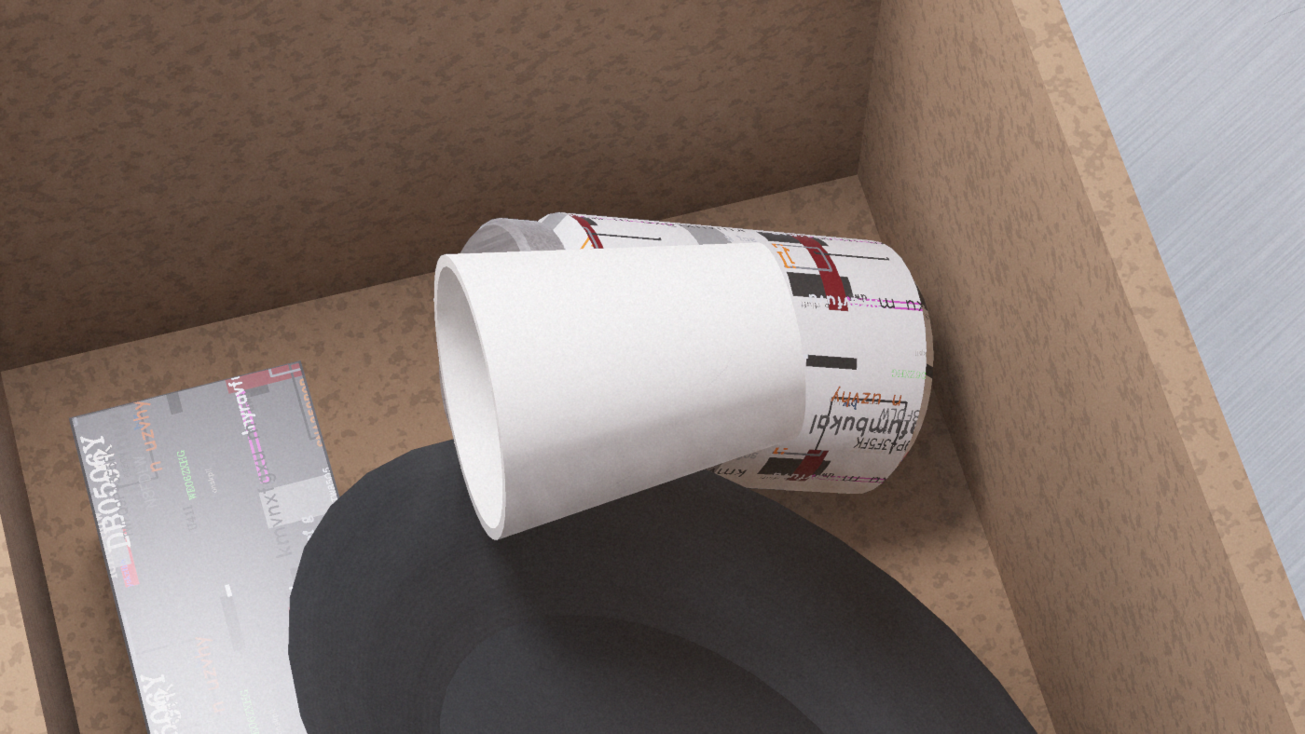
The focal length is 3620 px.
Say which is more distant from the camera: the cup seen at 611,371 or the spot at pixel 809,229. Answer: the spot at pixel 809,229
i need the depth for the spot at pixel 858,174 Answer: roughly 1152 mm
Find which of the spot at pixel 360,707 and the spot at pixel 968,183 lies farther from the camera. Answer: the spot at pixel 968,183
